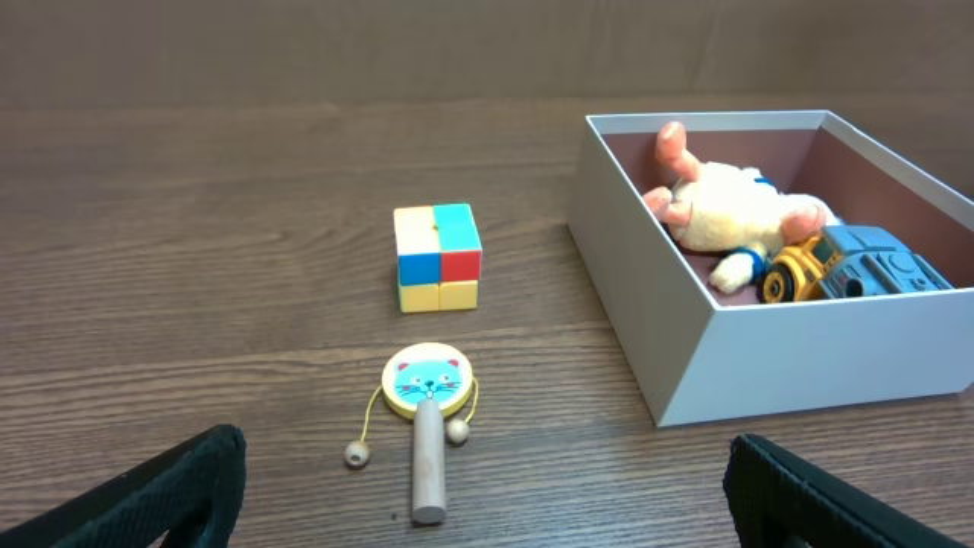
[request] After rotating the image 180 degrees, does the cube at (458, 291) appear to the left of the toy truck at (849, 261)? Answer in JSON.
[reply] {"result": "no"}
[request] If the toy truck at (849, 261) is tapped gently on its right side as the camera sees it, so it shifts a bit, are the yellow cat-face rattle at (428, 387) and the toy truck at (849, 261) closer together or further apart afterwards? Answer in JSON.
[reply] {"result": "closer together"}
